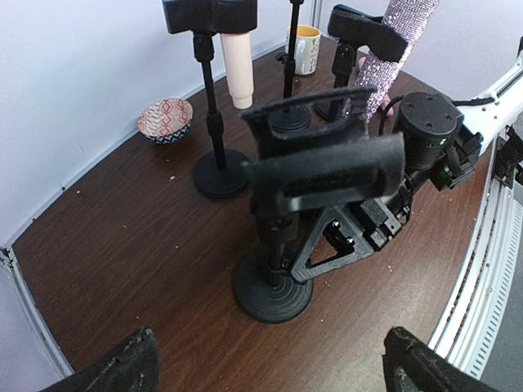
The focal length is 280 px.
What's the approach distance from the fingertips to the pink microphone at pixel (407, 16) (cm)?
Still 17.5 cm.

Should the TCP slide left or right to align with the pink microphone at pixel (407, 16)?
My answer: right.

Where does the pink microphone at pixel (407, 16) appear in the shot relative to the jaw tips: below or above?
In the shot, the pink microphone at pixel (407, 16) is above the jaw tips.

